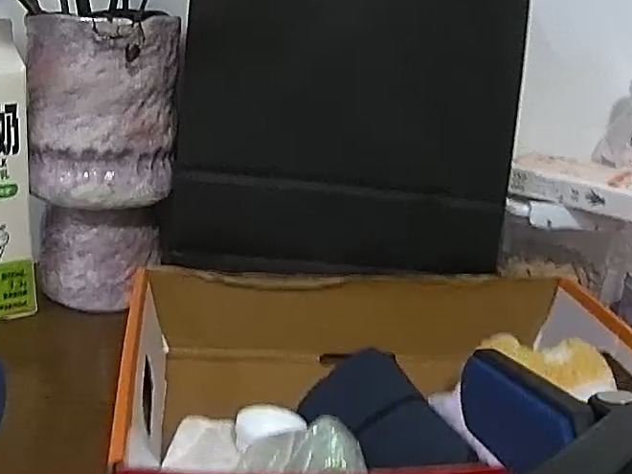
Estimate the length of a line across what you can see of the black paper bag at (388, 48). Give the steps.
Physical size ≈ 24.6 cm
Edge pixels: (187, 22), (521, 66)
Apparent size = sqrt((521 - 187)^2 + (66 - 22)^2) = 337 px
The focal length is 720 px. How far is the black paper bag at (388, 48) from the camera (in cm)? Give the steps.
Depth = focal length * physical size / apparent size = 720 * 24.6 / 337 = 52.6 cm
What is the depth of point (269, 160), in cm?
53.0
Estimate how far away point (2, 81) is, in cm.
50.1
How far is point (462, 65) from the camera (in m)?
0.494
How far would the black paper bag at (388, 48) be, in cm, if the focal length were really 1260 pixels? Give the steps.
Depth = focal length * physical size / apparent size = 1260 * 24.6 / 337 = 92.0 cm
